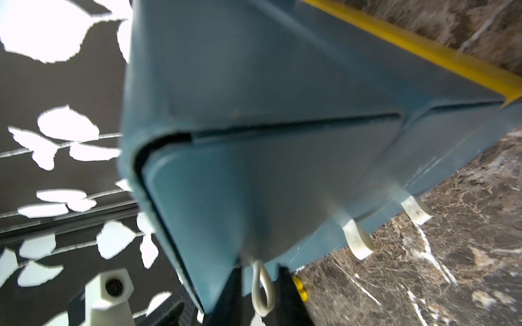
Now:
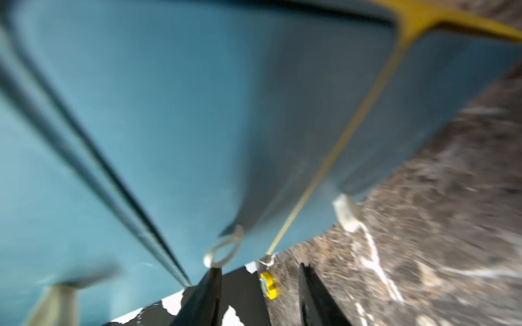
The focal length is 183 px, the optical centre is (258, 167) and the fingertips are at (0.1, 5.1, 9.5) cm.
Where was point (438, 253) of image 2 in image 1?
[489, 239]
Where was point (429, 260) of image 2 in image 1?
[481, 245]
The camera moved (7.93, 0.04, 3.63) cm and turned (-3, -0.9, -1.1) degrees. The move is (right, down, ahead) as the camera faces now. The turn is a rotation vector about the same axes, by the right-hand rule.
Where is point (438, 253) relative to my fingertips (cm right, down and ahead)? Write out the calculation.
In image 1: (489, 239)
Lens distortion: small
Without the rotation = (489, 239) rotated by (3, 0.9, 1.1) degrees = (491, 234)
Disparity in x = 491 - 438 = 53 px
Pixels from centre = 491 - 258 = 233 px
Depth = (focal length * move right - pixels from centre * move ahead) / disparity = (183 * 7.93 - 233 * 3.63) / 53 = (1451.19 - 845.79) / 53 = 605.4 / 53 = 11.4 cm
Right of the camera ~ 11.3 cm
Down from the camera ~ 5.0 cm
Offset = (right, down, depth) - fingertips = (11.3, 5.0, 11.4) - (0.1, 5.1, 9.5) = (11.2, -0.1, 1.9) cm
Would the fingertips close on that exact spot? no
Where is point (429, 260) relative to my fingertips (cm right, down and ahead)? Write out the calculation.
In image 1: (481, 245)
Lens distortion: small
Without the rotation = (481, 245) rotated by (3, 0.9, 1.1) degrees = (482, 240)
Disparity in x = 482 - 429 = 53 px
Pixels from centre = 482 - 258 = 224 px
Depth = (focal length * move right - pixels from centre * move ahead) / disparity = (183 * 7.93 - 224 * 3.63) / 53 = (1451.19 - 813.12) / 53 = 638.07 / 53 = 12.0 cm
Right of the camera ~ 11.3 cm
Down from the camera ~ 5.7 cm
Offset = (right, down, depth) - fingertips = (11.3, 5.7, 12.0) - (0.1, 5.1, 9.5) = (11.2, 0.6, 2.5) cm
Would the fingertips close on that exact spot? no
